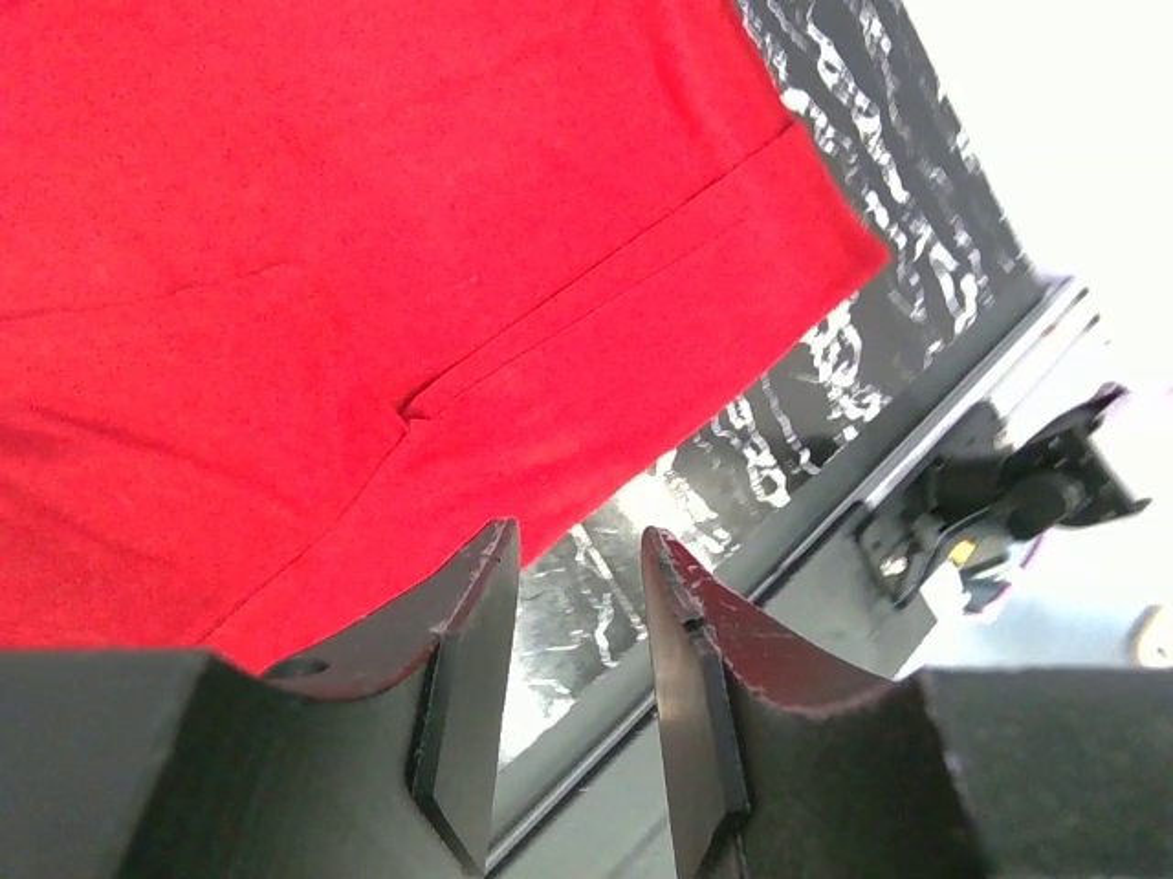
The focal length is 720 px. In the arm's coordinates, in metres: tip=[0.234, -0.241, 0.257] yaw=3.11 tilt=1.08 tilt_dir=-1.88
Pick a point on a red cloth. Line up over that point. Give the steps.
Red cloth: pixel (372, 279)
Going straight down, the gripper lands at: (366, 542)
Error right in the picture: about -0.004 m
Error up in the picture: about 0.138 m
Picture right, in the arm's axes = (cos(yaw), sin(yaw)) = (cos(3.11), sin(3.11)) = (-1.000, 0.032)
Picture up, in the arm's axes = (-sin(yaw), cos(yaw)) = (-0.032, -1.000)
Move = error right * picture right + error up * picture up = -0.004 * (-1.000, 0.032) + 0.138 * (-0.032, -1.000) = (0.000, -0.138) m
Target = tip + move = (0.234, -0.241) + (0.000, -0.138) = (0.234, -0.379) m
Distance to move = sqrt(0.000^2 + (-0.138)^2) = 0.138 m
Lined up before the move (within 0.02 m)? 0.138 >= 0.02, so no
